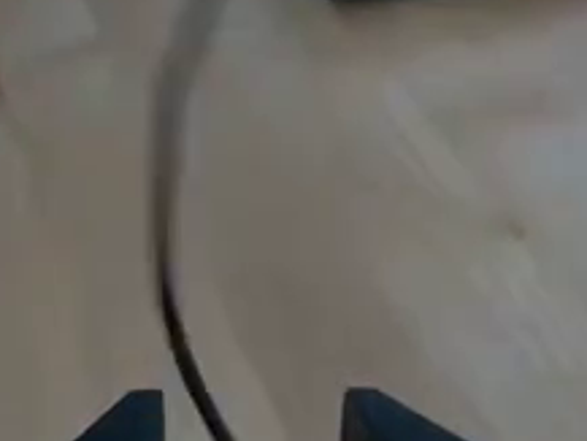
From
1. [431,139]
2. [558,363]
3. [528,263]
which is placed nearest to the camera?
[558,363]

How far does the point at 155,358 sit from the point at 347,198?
80mm

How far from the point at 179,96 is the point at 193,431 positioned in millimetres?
140

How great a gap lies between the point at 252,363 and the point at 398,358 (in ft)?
0.124

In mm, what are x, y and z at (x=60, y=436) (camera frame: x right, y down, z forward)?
(-60, 56, 220)

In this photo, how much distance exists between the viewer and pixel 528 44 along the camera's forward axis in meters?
0.326

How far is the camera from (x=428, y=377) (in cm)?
22.9

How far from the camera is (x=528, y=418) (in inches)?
8.63

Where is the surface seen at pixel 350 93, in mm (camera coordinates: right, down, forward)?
(18, -43, 313)

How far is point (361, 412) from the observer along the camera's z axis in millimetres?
98

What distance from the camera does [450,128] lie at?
0.297 m

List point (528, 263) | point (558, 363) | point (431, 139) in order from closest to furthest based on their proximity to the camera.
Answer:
1. point (558, 363)
2. point (528, 263)
3. point (431, 139)

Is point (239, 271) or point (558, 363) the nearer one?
point (558, 363)

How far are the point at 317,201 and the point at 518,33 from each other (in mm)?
108

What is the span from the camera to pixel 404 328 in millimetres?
240

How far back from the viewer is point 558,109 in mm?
300

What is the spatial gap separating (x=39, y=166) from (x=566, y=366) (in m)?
0.177

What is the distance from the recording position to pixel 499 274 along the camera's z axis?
252 millimetres

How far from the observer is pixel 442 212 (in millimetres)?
270

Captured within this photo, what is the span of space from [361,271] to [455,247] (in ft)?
0.092

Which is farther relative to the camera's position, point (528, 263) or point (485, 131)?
point (485, 131)

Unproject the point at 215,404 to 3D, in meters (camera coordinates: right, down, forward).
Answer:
(-0.021, 0.048, 0.225)

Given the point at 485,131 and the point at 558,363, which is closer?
the point at 558,363
